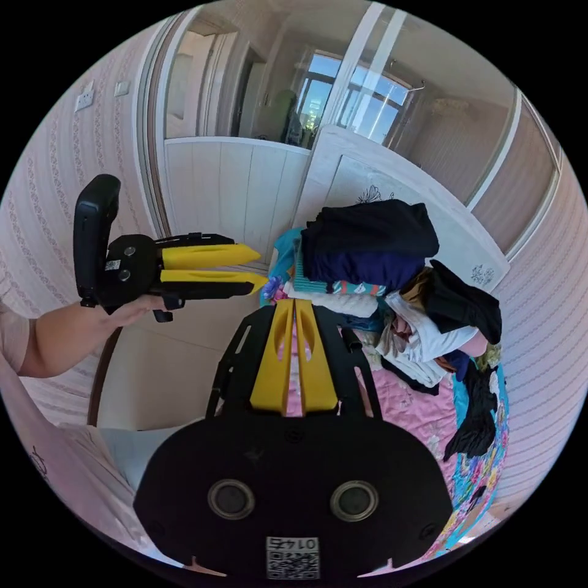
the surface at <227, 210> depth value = 90.3 cm
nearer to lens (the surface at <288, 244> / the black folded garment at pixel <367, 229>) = the black folded garment at pixel <367, 229>
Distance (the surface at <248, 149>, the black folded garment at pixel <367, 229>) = 71.4 cm
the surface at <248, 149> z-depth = 61.3 cm
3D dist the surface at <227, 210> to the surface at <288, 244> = 46.8 cm
